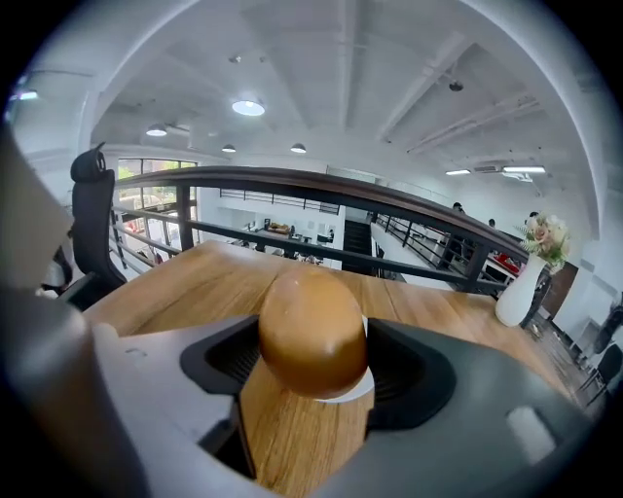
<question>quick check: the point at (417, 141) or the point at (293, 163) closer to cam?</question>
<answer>The point at (417, 141).</answer>
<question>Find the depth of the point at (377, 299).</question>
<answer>Approximately 0.291 metres.</answer>
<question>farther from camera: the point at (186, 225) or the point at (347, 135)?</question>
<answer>The point at (347, 135).</answer>
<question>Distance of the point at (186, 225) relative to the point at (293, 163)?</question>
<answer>Approximately 6.251 metres.</answer>
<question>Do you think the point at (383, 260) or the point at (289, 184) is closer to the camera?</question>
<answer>The point at (289, 184).</answer>
